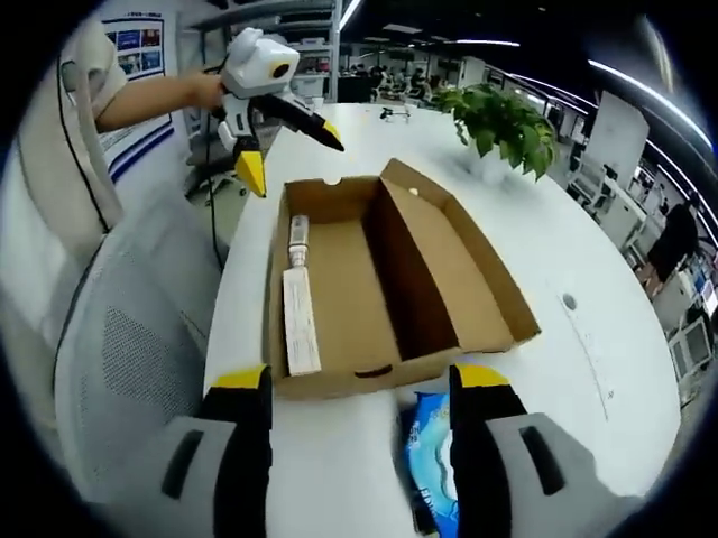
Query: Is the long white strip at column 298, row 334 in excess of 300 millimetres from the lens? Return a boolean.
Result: False
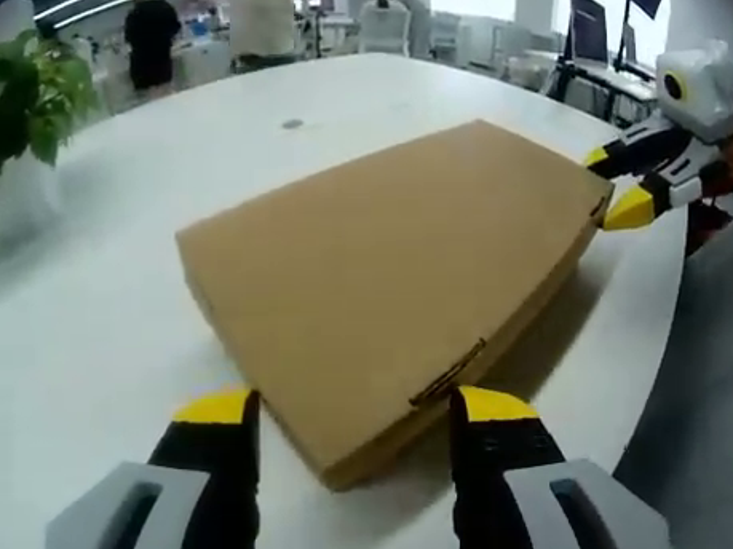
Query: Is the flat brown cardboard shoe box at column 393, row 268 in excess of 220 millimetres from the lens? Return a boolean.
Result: False
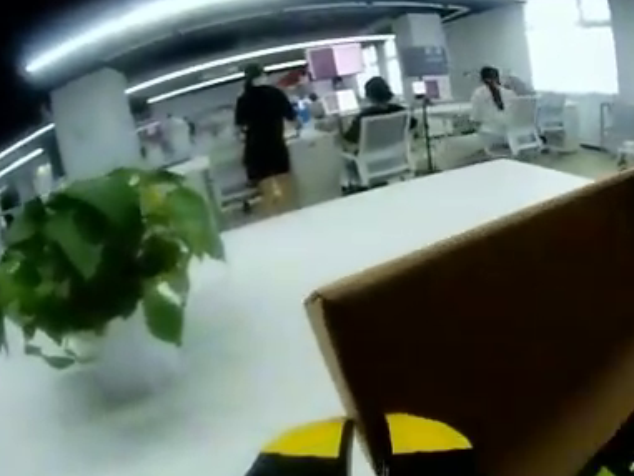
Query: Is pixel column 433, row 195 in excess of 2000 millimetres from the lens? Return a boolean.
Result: False
